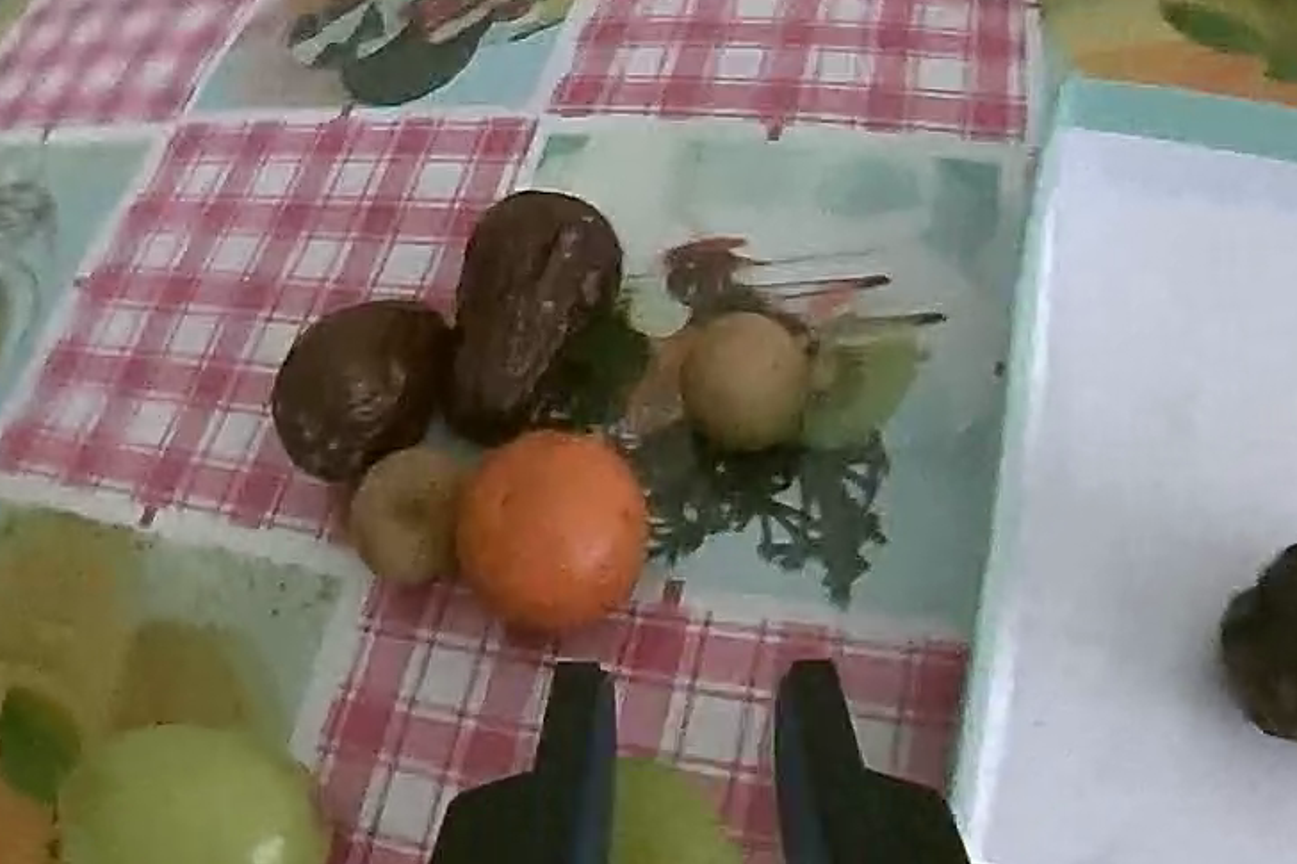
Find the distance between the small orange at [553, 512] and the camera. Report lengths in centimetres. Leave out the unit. 18.3
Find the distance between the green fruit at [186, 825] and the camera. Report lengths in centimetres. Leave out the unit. 15.5
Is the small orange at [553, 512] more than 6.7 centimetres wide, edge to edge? No
